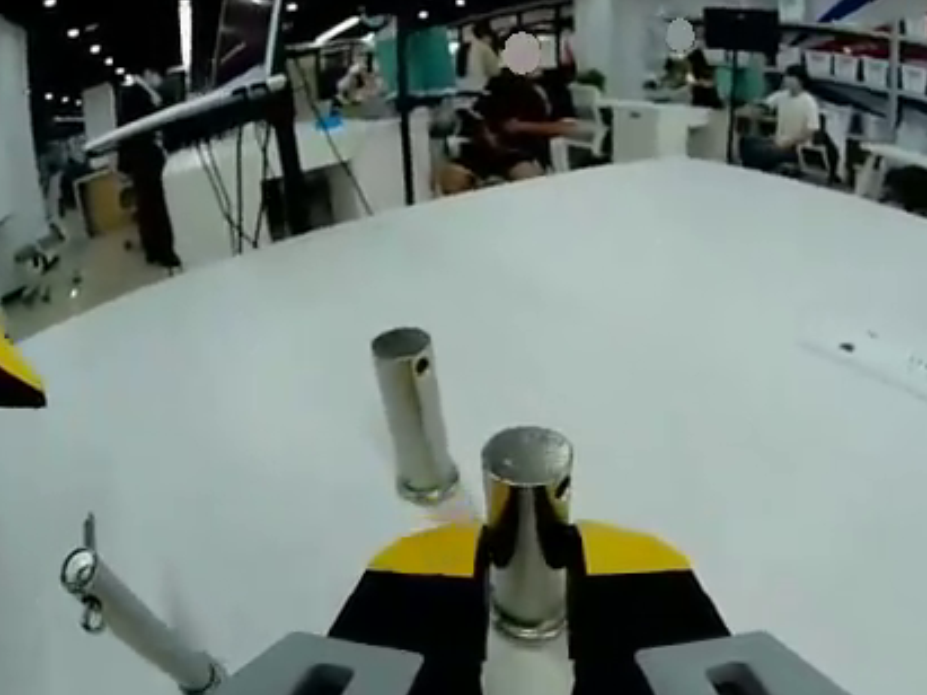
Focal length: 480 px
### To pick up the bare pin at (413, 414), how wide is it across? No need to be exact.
2 cm

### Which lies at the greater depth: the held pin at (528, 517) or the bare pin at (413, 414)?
the bare pin

